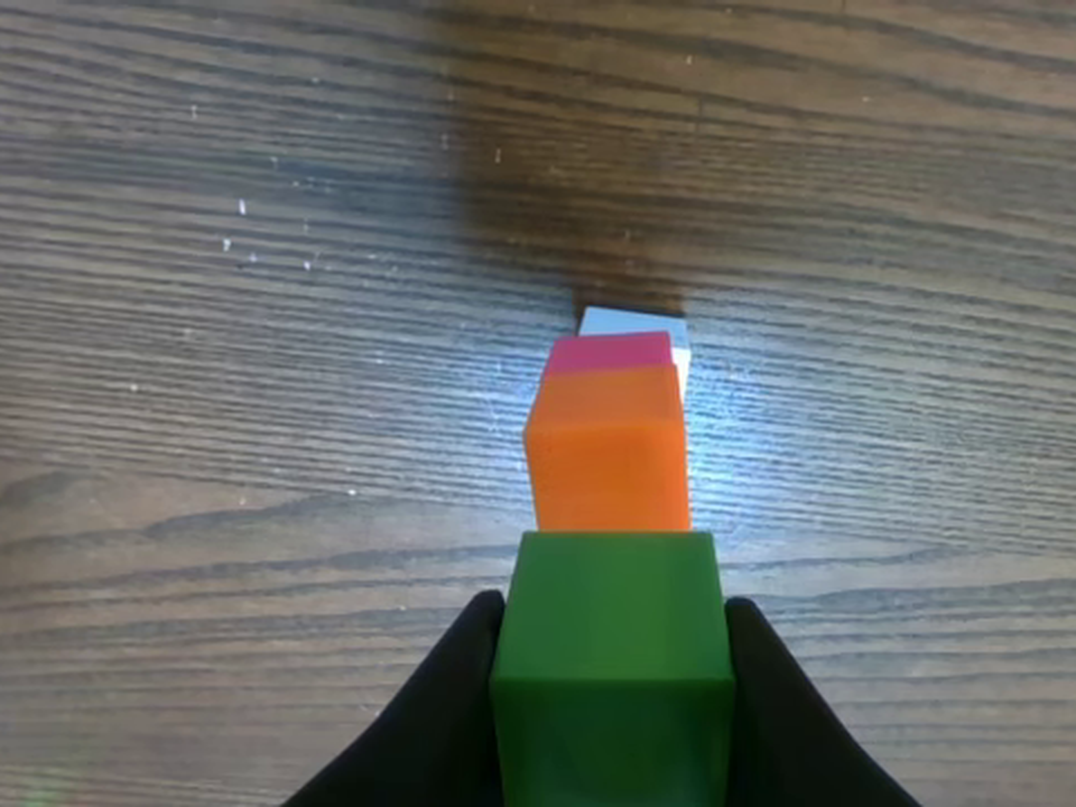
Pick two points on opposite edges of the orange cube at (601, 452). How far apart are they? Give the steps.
Actual size ≈ 2.6 cm
Edges: (525, 457), (684, 447)
Apparent size = √((684 - 525)² + (457 - 447)²) = 159 px
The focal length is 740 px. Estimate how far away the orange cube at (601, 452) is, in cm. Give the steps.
Depth = focal length · actual size / apparent size = 740 · 2.6 / 159 = 12.1 cm
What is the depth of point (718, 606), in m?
0.085
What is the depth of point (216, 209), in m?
0.183
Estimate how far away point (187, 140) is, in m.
0.178
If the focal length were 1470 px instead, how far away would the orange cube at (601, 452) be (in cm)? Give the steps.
Depth = focal length · actual size / apparent size = 1470 · 2.6 / 159 = 24.0 cm
